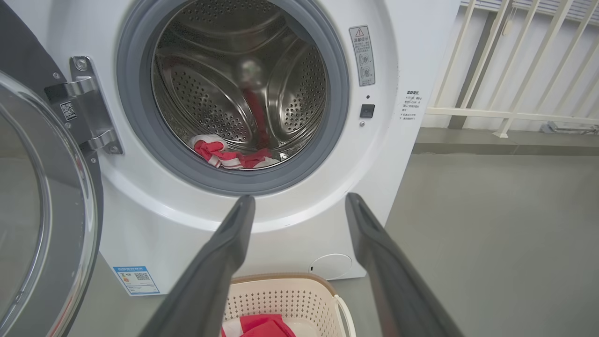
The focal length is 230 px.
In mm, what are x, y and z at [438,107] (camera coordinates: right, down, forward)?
(843, -337, 1363)

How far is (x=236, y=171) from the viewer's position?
44.9cm

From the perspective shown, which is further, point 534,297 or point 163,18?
point 534,297

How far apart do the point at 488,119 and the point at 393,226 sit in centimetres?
116.4

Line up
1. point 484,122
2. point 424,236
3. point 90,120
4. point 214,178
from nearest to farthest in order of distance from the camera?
point 90,120 < point 214,178 < point 424,236 < point 484,122

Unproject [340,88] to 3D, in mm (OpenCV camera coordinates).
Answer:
(62, -110, 337)

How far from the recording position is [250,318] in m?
0.481

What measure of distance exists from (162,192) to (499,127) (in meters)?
1.804

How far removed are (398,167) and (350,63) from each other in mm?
205

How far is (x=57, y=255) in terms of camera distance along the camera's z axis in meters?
0.214

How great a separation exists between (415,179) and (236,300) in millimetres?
865

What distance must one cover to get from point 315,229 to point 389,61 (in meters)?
0.334

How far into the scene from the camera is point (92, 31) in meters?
0.253

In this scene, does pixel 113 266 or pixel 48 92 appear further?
pixel 113 266

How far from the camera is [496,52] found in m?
1.170

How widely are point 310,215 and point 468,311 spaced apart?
0.474 meters

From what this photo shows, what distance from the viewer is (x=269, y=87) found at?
2.086 ft

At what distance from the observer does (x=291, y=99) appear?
0.657 meters

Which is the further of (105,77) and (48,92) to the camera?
(105,77)

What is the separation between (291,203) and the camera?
0.451 metres

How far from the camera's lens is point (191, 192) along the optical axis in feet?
1.323

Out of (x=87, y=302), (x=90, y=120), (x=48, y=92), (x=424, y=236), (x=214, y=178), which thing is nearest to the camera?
(x=48, y=92)

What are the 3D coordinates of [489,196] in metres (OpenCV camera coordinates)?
(0.781, 0.137, 0.913)
